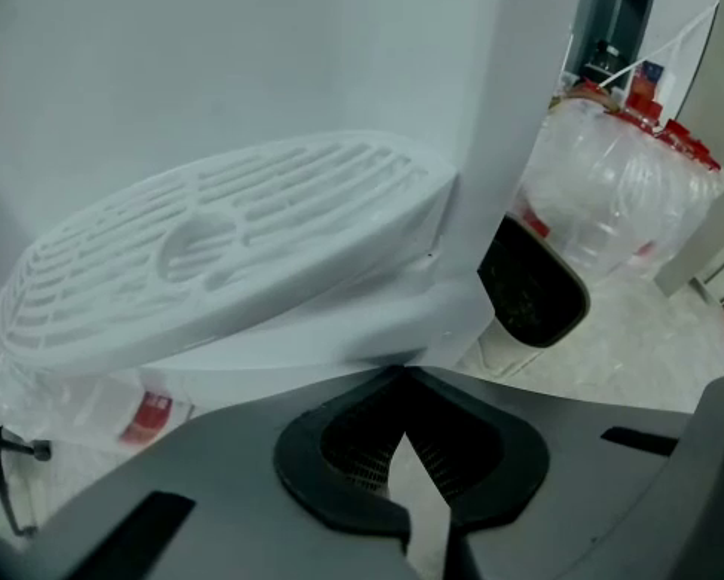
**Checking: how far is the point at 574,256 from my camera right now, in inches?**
11.4 inches.

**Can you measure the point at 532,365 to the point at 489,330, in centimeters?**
26.7 centimeters.

